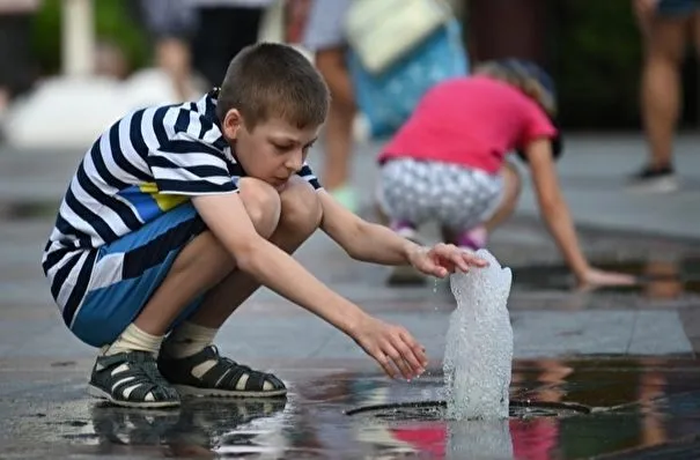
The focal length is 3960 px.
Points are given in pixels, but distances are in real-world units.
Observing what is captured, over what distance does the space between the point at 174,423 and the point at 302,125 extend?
0.85 metres

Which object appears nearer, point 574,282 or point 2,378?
point 2,378

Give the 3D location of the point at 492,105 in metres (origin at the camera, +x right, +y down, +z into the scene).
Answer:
(0.56, -0.49, 15.66)

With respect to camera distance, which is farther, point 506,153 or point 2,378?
point 506,153

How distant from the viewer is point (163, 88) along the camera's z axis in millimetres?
42937

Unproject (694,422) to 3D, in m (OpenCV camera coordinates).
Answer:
(0.83, 0.46, 9.56)

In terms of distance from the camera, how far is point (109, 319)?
34.4ft

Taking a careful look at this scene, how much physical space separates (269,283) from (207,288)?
63cm

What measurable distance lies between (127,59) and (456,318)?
177 feet

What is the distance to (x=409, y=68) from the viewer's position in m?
19.3

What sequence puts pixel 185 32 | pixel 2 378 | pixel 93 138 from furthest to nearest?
1. pixel 93 138
2. pixel 185 32
3. pixel 2 378

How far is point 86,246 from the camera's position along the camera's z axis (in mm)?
10531

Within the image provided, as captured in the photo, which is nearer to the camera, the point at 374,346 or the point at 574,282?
the point at 374,346

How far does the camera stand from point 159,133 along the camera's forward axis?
10.3 metres

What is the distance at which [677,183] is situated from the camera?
78.6ft

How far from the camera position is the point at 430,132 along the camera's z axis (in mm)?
15977

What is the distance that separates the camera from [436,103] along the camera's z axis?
16.2 meters

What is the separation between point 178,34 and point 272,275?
17158 millimetres

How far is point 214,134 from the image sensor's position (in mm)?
10203

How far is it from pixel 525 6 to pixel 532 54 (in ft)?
0.90

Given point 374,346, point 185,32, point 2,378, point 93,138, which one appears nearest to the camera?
point 374,346

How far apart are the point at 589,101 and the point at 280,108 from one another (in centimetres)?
3256

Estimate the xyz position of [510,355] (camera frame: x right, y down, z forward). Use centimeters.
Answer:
(41, 32, 1002)
